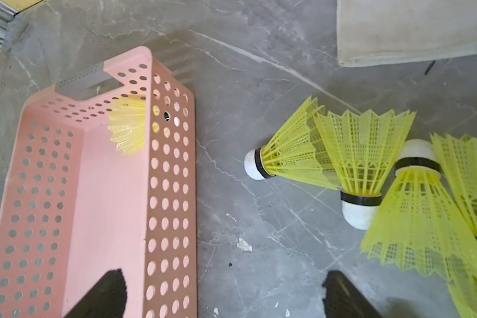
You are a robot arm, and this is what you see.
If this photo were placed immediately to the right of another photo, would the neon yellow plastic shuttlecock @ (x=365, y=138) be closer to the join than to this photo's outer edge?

No.

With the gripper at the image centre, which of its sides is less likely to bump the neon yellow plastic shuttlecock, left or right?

Left.

